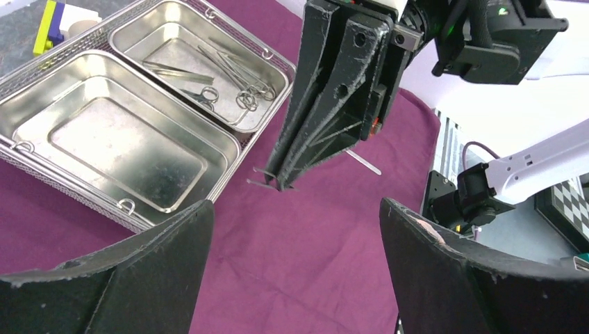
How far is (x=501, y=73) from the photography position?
0.247 meters

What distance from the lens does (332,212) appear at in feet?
1.615

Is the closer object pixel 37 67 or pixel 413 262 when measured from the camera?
pixel 413 262

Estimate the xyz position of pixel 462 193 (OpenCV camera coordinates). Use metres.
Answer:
(0.280, 0.045, 0.514)

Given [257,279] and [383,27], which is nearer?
[383,27]

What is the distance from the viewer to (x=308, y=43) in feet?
0.636

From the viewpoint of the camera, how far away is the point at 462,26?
0.748ft

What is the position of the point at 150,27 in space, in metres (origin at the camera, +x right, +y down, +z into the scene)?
(-0.237, -0.223, 0.472)

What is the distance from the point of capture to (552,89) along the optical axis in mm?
647

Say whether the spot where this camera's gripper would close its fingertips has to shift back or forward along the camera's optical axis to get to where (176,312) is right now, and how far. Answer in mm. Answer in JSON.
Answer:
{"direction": "back", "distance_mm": 47}

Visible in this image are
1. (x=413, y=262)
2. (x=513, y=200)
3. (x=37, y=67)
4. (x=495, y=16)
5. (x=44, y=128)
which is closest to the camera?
(x=413, y=262)

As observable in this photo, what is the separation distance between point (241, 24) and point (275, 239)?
429mm

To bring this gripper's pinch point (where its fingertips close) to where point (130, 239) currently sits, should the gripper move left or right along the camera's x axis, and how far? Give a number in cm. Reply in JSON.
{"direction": "left", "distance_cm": 5.1}

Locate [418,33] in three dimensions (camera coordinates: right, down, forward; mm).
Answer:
(70, -79, 176)

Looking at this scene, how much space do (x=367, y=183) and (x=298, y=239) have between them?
0.184 metres

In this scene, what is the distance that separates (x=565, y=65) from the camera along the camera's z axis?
255 millimetres

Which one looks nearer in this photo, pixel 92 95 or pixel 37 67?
pixel 37 67

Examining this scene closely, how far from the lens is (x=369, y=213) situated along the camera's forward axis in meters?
0.525

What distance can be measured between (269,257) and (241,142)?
0.544 ft

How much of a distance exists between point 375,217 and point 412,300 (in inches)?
17.11

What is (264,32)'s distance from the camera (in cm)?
61.3

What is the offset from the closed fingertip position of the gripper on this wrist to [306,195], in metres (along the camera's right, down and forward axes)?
(0.014, 0.026, 0.336)

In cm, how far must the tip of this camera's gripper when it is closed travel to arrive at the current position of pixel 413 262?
6.3

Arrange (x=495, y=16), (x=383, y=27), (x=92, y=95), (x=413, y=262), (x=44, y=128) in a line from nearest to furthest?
(x=413, y=262) → (x=383, y=27) → (x=495, y=16) → (x=44, y=128) → (x=92, y=95)

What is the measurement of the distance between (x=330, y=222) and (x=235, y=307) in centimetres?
19.2

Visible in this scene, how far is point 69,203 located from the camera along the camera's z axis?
342mm

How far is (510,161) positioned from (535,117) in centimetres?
36.5
